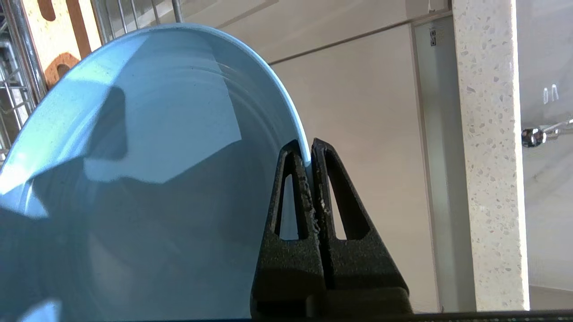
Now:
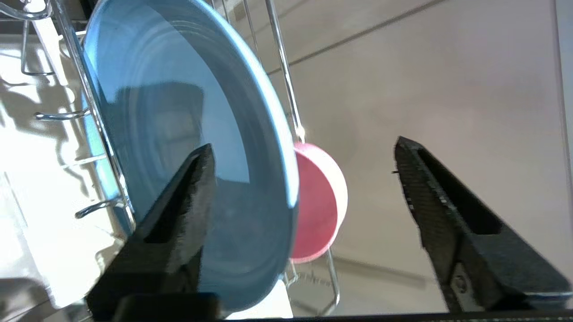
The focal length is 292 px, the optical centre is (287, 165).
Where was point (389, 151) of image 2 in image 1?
hidden
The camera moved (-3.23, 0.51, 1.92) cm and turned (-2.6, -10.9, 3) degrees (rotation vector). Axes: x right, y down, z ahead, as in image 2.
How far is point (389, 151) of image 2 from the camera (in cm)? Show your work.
In image 1: hidden, so can't triangulate
Depth ≈ 34.4 cm
